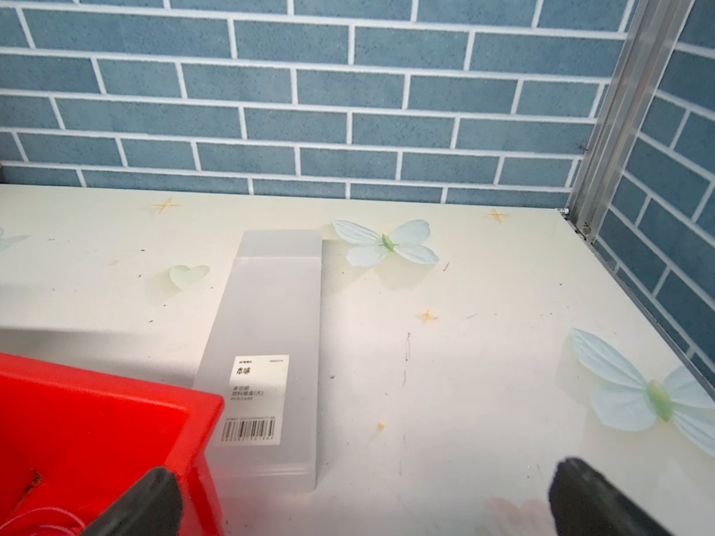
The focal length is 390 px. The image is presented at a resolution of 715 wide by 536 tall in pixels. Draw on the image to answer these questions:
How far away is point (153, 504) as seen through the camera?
0.261 ft

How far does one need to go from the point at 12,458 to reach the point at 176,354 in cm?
10.4

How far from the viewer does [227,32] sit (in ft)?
1.306

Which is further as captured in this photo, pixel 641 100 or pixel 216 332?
pixel 641 100

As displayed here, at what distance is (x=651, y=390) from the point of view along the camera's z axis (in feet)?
0.908

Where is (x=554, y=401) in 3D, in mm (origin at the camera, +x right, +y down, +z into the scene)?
(133, 83, 264)

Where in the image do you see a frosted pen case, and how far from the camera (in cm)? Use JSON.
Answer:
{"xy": [270, 317], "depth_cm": 27.5}

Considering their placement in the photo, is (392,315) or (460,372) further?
(392,315)

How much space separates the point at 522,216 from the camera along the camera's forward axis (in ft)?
1.515

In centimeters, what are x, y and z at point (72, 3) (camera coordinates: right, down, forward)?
(-29.8, -25.7, 39.5)

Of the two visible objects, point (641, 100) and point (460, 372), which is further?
point (641, 100)

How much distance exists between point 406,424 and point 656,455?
15.1cm

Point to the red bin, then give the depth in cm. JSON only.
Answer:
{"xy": [67, 377], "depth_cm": 15.8}

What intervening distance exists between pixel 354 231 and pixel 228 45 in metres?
0.228

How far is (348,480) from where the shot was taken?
213 millimetres

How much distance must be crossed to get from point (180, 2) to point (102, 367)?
339 mm

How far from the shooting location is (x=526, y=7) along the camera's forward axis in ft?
1.185

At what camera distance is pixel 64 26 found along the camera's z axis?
407 millimetres

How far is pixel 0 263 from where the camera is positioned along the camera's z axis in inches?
13.52
